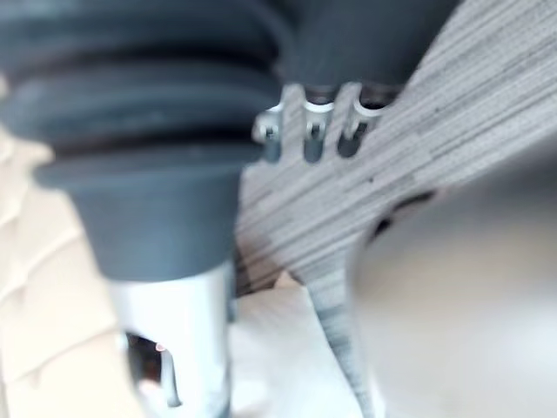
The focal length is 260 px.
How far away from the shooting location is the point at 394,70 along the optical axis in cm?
7.7

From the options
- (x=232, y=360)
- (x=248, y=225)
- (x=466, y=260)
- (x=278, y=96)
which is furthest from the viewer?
(x=248, y=225)

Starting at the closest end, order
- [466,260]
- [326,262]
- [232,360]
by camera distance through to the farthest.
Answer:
[466,260] → [232,360] → [326,262]

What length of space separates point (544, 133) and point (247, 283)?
2.283ft

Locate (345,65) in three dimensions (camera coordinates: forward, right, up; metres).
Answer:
(0.073, 0.020, 0.043)

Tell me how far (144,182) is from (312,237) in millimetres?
619

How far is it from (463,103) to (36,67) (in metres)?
0.659

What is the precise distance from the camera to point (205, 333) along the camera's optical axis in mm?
72

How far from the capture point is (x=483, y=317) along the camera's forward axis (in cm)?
4.1

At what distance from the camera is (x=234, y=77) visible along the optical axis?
0.174 feet

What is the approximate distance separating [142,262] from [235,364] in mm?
416

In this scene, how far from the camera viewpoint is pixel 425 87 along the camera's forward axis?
55.3cm

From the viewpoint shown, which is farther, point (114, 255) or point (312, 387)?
point (312, 387)

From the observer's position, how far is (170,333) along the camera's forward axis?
71 millimetres

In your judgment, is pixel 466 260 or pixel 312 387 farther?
pixel 312 387

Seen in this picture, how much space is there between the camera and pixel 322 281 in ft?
2.062

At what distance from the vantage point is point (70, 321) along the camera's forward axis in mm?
484

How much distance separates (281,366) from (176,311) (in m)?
0.458

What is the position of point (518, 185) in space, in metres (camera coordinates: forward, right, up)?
(0.042, 0.040, 0.005)

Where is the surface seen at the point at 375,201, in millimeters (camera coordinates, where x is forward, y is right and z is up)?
(584, 231, 38)

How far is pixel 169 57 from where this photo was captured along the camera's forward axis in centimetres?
4.7

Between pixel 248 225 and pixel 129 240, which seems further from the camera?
pixel 248 225

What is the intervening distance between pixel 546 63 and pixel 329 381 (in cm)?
70.7
